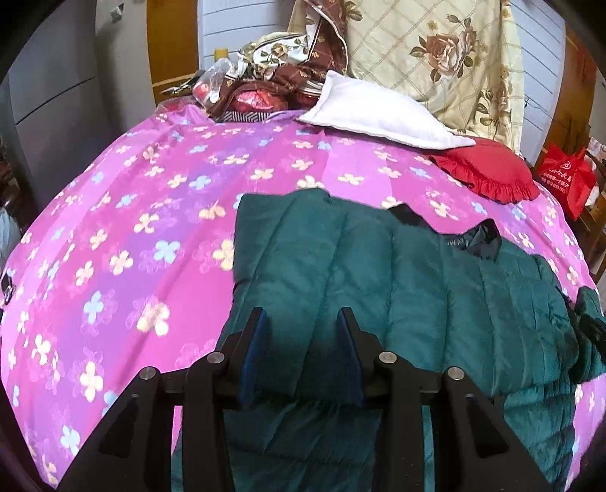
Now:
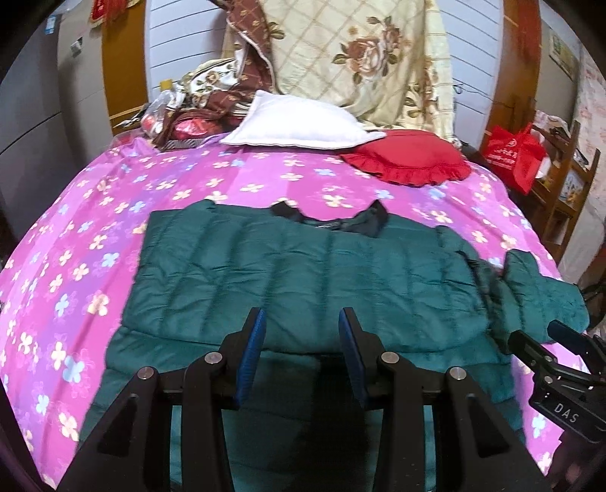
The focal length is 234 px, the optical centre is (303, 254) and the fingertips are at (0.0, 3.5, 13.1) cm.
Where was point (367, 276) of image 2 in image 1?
[501, 307]
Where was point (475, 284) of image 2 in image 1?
[570, 321]
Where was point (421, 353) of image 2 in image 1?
[522, 389]
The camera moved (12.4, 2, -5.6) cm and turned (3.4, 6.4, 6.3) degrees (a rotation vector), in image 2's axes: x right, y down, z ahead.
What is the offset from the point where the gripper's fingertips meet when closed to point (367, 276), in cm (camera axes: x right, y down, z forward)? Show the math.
Same point in image 1: (501, 307)
Lens distortion: too large to triangulate
Depth ≈ 23.2 cm
Right of the camera ≈ 6.6 cm
Down from the camera ≈ 2.3 cm
From the fingertips = (right, down, depth) − fingertips = (6.6, 2.3, 23.2) − (0.0, 3.5, 13.1) = (6.6, -1.2, 10.1) cm
Between the fingers? no
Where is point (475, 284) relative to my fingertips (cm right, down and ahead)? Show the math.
Same point in image 1: (570, 321)
Lens distortion: too large to triangulate
Depth ≈ 22.4 cm
Right of the camera ≈ 20.8 cm
Down from the camera ≈ 3.7 cm
From the fingertips = (right, down, depth) − fingertips = (20.8, 3.7, 22.4) − (0.0, 3.5, 13.1) = (20.8, 0.2, 9.3) cm
Between the fingers? no
